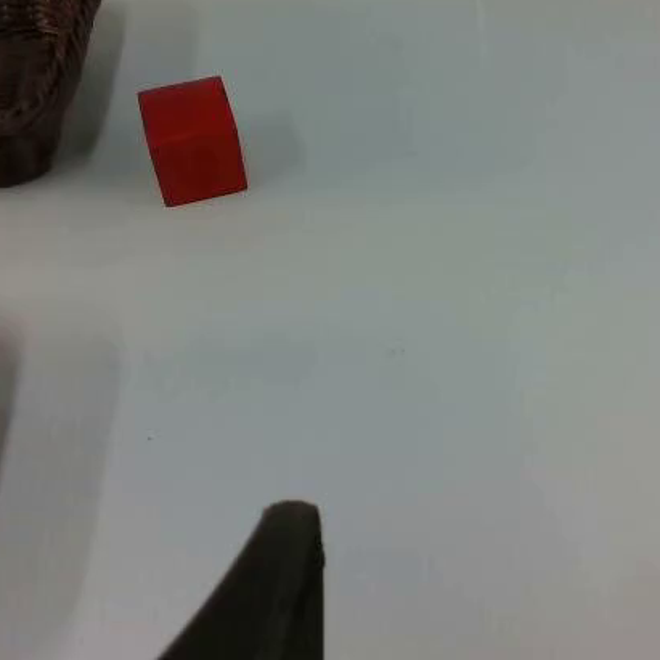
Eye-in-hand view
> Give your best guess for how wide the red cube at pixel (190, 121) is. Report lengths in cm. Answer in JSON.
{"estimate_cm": 4.8}
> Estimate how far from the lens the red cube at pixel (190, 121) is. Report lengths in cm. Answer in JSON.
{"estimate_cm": 54.1}
